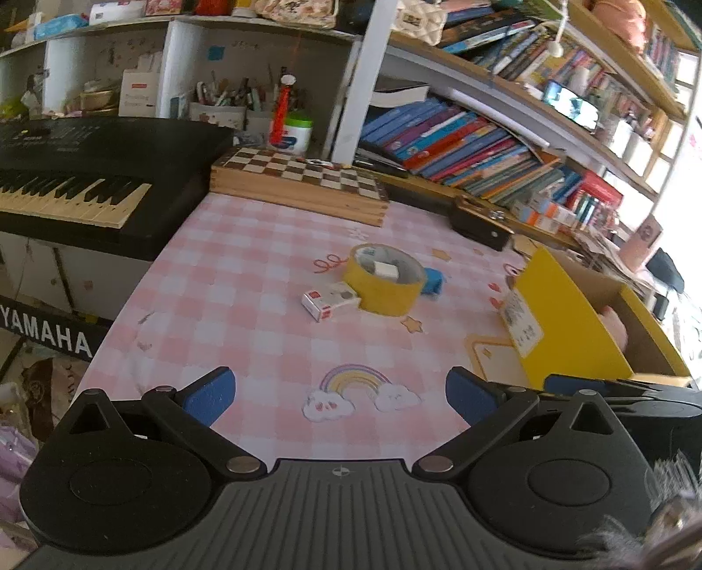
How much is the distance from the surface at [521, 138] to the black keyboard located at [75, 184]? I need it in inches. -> ~35.6 inches.
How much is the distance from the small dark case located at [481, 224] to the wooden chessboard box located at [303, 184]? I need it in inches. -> ~13.5 inches.
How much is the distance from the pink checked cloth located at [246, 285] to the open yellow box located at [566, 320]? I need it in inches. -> ~13.6 inches.
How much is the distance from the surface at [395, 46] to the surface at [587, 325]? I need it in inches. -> ~24.0 inches.
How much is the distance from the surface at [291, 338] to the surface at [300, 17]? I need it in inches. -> ~20.4 inches.
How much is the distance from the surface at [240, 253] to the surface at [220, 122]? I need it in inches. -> ~18.5 inches.
